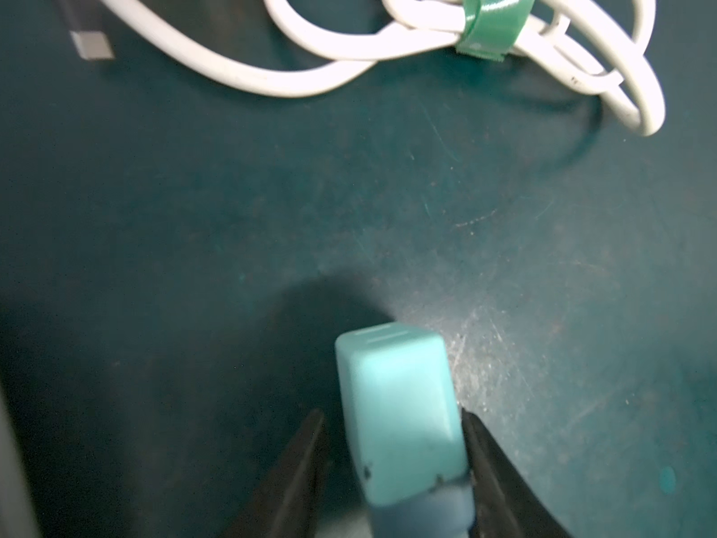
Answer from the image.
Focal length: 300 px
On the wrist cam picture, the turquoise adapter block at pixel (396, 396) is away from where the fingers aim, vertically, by 2.7 cm up.
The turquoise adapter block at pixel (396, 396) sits 7.4 cm from the camera.
